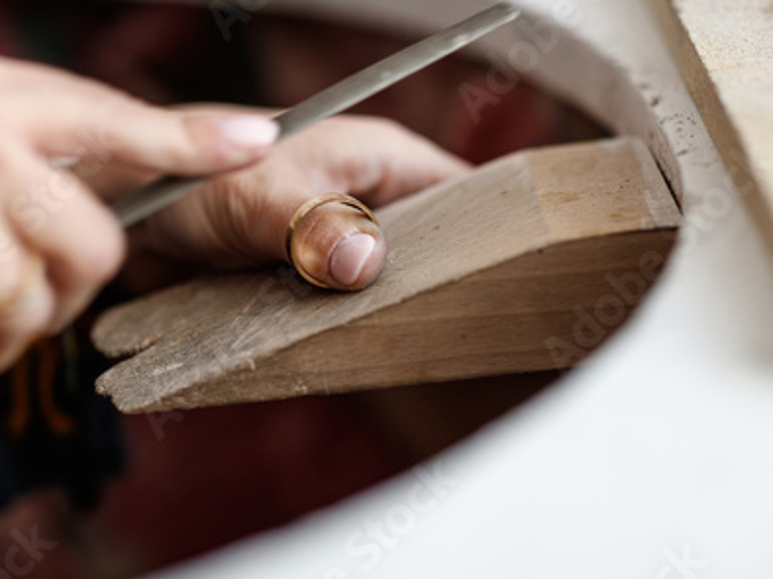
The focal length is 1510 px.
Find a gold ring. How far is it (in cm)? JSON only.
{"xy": [307, 212], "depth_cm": 29.1}
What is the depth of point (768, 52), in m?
0.29
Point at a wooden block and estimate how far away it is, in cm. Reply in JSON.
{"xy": [430, 293], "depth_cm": 27.3}
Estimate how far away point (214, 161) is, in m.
0.28
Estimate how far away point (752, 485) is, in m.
0.24
